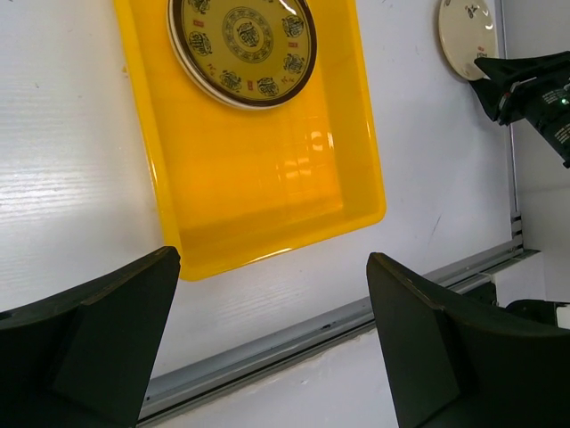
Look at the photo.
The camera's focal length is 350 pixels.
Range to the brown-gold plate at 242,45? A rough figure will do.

34 centimetres.

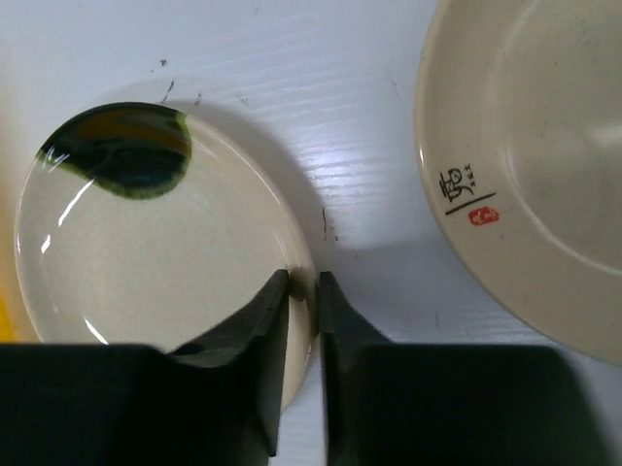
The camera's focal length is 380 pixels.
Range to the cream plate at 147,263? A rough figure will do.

17 centimetres.

